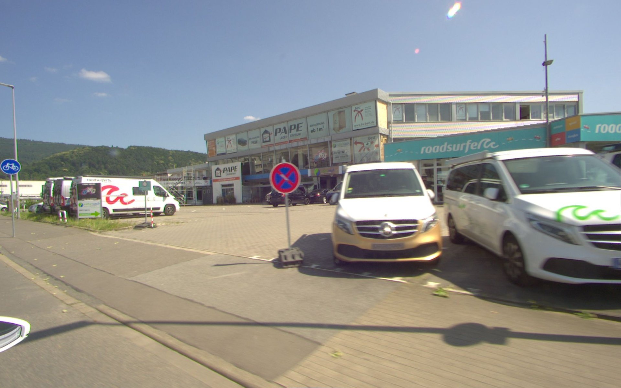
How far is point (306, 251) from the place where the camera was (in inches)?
295

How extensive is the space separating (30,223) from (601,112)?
102ft

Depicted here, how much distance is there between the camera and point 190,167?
57096 millimetres

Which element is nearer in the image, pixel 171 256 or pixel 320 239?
pixel 171 256

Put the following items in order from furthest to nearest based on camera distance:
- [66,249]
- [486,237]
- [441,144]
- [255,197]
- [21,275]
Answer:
[255,197] > [441,144] > [66,249] > [21,275] > [486,237]

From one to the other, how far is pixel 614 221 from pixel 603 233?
0.55 ft

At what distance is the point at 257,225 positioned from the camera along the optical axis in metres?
13.4

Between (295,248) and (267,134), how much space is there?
36709 mm

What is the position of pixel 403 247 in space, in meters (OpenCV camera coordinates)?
(1.47, 0.73, 5.02)

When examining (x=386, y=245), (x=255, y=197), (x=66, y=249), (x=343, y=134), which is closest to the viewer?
(x=386, y=245)

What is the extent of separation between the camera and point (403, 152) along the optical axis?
22053 millimetres

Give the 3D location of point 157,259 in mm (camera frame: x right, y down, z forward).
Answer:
(-3619, 1357, 7465)

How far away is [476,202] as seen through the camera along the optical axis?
5936mm

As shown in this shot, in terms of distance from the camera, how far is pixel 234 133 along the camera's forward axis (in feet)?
152

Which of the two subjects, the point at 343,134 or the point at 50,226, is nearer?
the point at 50,226

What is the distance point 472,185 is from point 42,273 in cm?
927

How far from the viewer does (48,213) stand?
22752 millimetres

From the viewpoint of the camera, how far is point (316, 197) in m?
31.2

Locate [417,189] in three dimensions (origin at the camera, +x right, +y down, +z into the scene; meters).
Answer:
(2.36, -0.22, 7.06)

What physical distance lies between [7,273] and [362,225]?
25.9 feet

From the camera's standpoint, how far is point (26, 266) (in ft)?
25.3

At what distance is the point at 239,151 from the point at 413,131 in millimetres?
24625

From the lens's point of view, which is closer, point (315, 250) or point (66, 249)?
point (315, 250)
